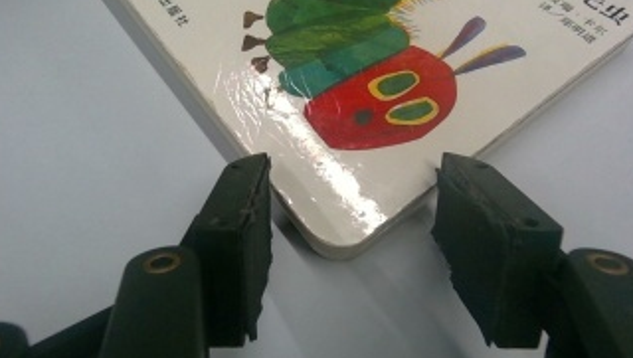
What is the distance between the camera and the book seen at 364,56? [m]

0.127 meters

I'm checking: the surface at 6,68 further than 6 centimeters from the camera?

yes

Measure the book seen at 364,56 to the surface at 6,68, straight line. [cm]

11.7 centimeters

